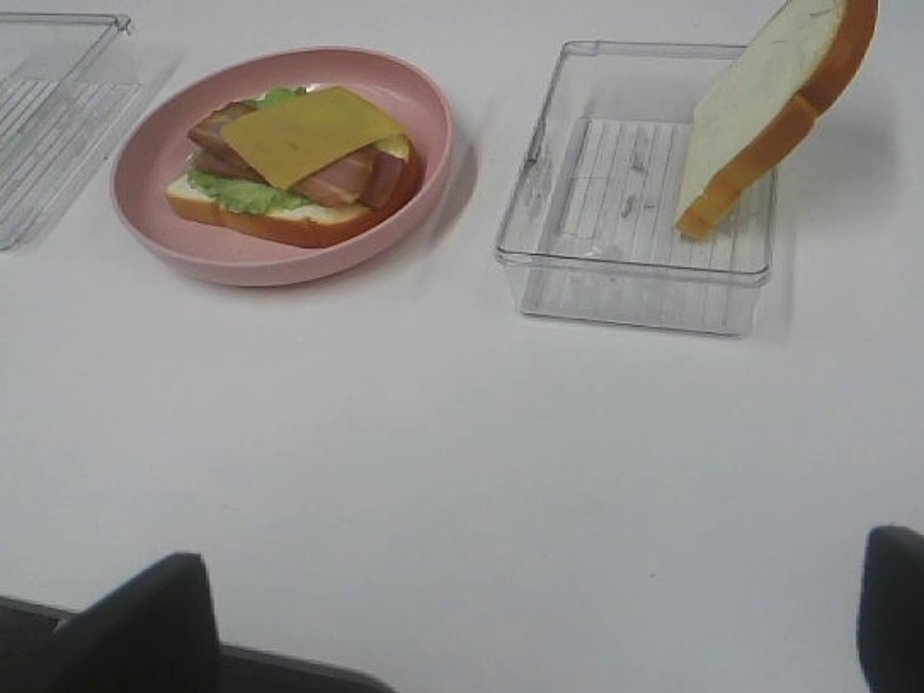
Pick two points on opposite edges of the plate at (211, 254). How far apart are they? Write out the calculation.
Physical size: about 19.6 cm
Opposite edges: (118, 210), (451, 127)
Size in the image = sqrt((451 - 118)^2 + (210 - 127)^2) = 343 px
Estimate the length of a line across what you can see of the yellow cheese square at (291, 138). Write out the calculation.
Physical size: about 8.6 cm
Opposite edges: (246, 161), (368, 101)
Size in the image = sqrt((368 - 246)^2 + (161 - 101)^2) = 136 px
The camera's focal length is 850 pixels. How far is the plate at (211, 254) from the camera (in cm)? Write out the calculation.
Distance from the camera = focal length * physical size / size in the image = 850 * 19.6 / 343 = 48.6 cm
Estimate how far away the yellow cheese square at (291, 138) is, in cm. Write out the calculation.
Distance from the camera = focal length * physical size / size in the image = 850 * 8.6 / 136 = 53.8 cm
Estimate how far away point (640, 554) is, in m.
0.360
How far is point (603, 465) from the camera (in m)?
0.388
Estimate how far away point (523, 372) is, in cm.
42.6
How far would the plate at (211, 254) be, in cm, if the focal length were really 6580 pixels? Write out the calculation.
Distance from the camera = focal length * physical size / size in the image = 6580 * 19.6 / 343 = 376.0 cm
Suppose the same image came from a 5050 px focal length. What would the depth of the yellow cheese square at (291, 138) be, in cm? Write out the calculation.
Distance from the camera = focal length * physical size / size in the image = 5050 * 8.6 / 136 = 319.3 cm
